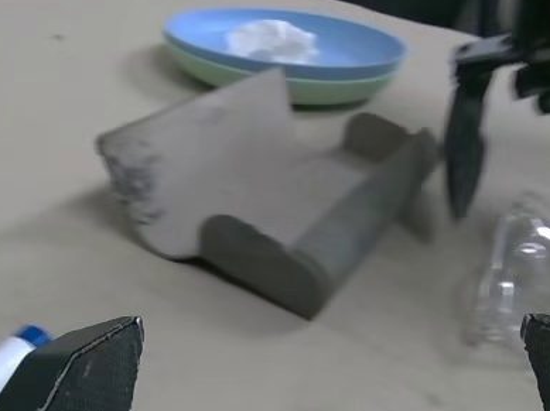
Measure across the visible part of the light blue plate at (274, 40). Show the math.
True span ≈ 17.7 cm
Edge pixels: (166, 25), (400, 59)
Apparent span = sqrt((400 - 166)^2 + (59 - 25)^2) = 236 px
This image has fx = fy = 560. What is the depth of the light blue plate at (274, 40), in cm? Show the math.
Distance = focal length * true span / apparent span = 560 * 17.7 / 236 = 42.0 cm
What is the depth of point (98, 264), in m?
0.219
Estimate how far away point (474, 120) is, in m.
0.264
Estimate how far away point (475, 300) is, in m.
0.234
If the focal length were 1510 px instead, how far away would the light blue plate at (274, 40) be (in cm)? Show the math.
Distance = focal length * true span / apparent span = 1510 * 17.7 / 236 = 113.2 cm
